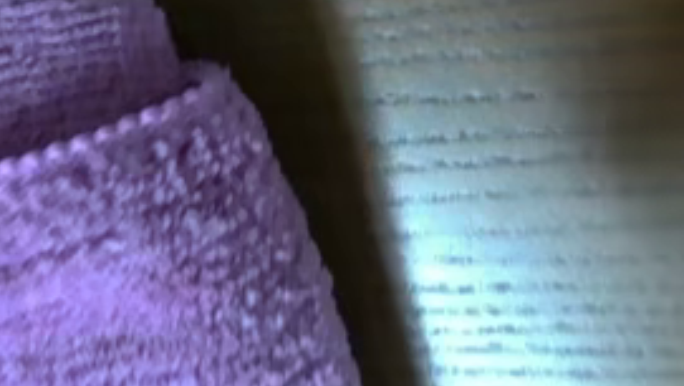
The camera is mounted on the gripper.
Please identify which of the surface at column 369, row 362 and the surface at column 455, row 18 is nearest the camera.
the surface at column 455, row 18
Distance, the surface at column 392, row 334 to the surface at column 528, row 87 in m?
0.049 m
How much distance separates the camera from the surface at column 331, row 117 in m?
0.129 m
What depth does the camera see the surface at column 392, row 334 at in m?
0.140 m
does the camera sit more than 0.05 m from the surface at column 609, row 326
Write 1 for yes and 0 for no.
1
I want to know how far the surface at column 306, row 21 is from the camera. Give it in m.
0.125 m
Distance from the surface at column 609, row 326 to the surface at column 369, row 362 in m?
0.042 m
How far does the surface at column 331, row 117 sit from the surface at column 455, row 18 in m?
0.025 m
